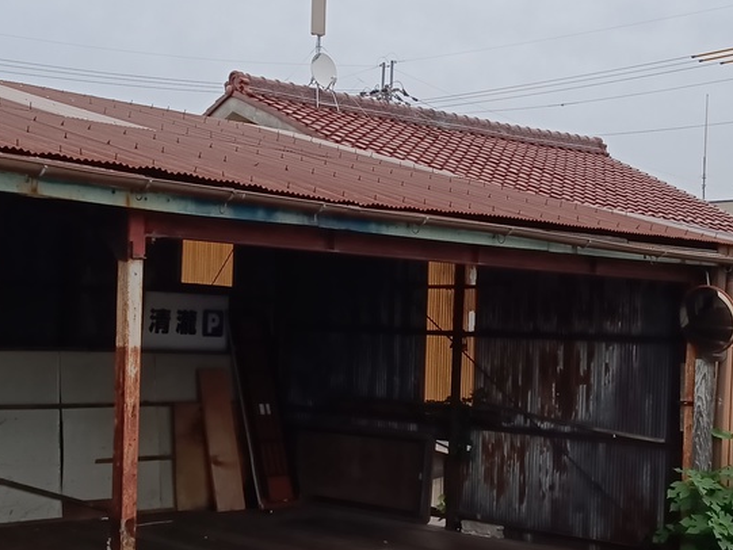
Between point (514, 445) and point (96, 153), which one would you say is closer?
point (96, 153)

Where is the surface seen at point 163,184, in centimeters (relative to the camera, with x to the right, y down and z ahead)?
(-101, -44, 675)

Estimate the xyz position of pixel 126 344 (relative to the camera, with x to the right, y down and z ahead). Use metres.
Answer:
(-1.23, 0.36, 6.94)

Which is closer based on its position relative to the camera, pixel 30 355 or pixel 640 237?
pixel 640 237

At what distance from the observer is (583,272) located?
9586 mm

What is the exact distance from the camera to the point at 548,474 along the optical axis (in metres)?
11.5

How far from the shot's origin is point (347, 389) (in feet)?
44.6

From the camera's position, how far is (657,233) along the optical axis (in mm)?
10020

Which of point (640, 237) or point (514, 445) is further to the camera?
point (514, 445)

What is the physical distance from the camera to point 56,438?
12117 mm

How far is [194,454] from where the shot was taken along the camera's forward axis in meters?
13.0

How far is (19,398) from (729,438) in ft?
20.1

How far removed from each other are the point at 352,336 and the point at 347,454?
46.8 inches

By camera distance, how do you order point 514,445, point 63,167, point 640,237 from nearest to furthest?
1. point 63,167
2. point 640,237
3. point 514,445

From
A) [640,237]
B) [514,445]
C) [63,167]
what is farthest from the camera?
[514,445]

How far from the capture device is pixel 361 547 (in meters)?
11.2

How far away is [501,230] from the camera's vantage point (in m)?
8.47

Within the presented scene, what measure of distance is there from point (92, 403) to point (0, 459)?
104cm

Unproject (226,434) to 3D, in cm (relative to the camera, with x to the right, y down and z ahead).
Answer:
(-137, 158, 1323)

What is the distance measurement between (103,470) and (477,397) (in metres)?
3.55

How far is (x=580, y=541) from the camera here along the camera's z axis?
11.2m

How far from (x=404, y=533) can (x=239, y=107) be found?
603cm

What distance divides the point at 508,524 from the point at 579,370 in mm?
1609
